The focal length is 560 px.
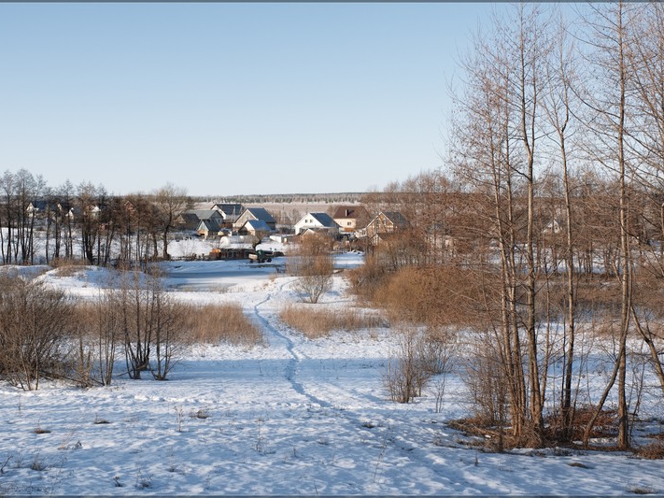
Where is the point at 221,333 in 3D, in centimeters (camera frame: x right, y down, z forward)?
(-454, 346, 2315)

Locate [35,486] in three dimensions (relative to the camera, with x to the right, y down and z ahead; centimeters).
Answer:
(-335, 269, 631)

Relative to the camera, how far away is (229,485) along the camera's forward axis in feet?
21.9

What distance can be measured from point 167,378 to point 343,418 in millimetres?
6764

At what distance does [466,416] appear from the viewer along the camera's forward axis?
11.8m

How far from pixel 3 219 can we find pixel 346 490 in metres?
59.0

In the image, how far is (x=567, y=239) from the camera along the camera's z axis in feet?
32.8

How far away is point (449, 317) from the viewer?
1034 centimetres

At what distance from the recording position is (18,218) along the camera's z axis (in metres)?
51.4

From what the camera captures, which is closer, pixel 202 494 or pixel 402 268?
pixel 202 494

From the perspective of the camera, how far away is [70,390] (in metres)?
13.6

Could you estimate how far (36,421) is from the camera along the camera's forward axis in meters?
9.79

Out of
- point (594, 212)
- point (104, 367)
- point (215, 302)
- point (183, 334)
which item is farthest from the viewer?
point (215, 302)

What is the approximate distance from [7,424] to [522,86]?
10395 millimetres

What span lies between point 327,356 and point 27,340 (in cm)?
1012

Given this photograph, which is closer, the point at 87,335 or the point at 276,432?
the point at 276,432

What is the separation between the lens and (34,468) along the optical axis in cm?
696

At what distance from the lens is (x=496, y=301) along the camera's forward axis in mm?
9931

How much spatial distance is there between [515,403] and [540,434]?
24.4 inches

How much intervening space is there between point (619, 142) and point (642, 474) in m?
4.92

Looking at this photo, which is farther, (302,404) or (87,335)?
(87,335)

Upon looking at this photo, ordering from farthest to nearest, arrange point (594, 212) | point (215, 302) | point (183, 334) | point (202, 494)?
1. point (215, 302)
2. point (183, 334)
3. point (594, 212)
4. point (202, 494)

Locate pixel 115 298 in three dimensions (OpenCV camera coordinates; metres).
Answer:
(-6.01, 1.37, 15.52)
